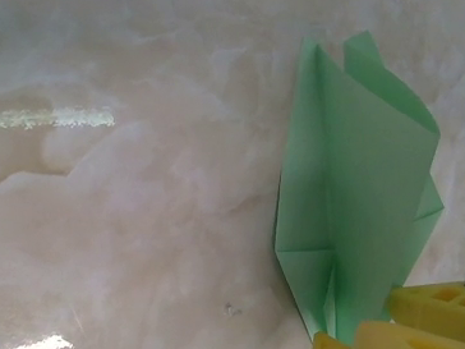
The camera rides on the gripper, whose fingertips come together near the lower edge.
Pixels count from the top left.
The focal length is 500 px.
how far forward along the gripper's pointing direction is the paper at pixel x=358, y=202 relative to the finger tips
0.138 meters.

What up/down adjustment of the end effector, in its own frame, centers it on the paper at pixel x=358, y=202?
You'd move 0.052 meters down.

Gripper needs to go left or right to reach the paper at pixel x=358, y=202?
The paper at pixel x=358, y=202? right.

